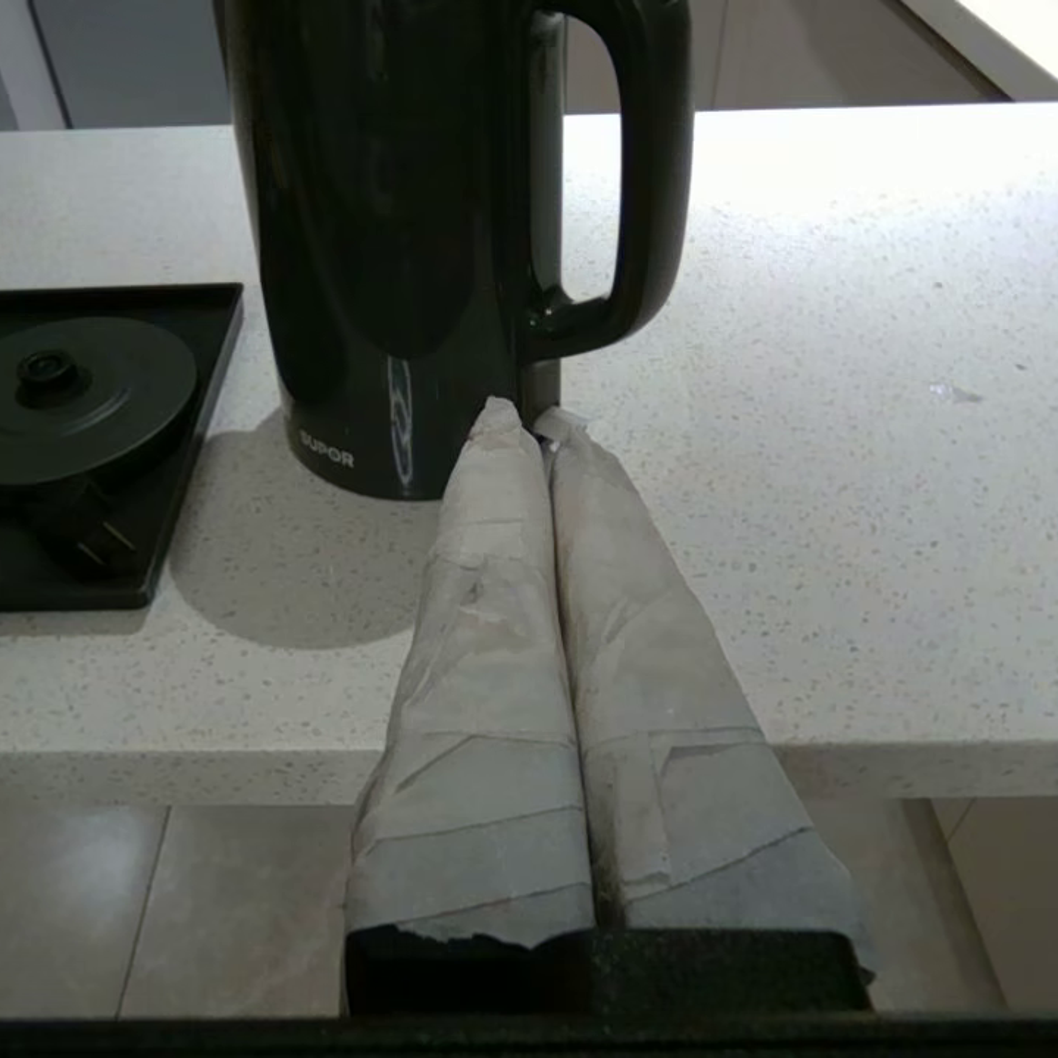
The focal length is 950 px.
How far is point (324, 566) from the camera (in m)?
0.401
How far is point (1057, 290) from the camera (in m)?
0.533
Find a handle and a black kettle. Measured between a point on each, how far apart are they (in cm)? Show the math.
Handle: pixel (653, 149), depth ≈ 30.3 cm
Black kettle: pixel (397, 93), depth ≈ 31.2 cm
Gap in the image plane ≈ 8.6 cm
Depth gap = 31.2 - 30.3 = 0.9 cm
Straight-line distance = √(gap in the image plane² + depth gap²) = √(8.6² + 0.9²) = 8.6 cm
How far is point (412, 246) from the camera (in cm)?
34.7
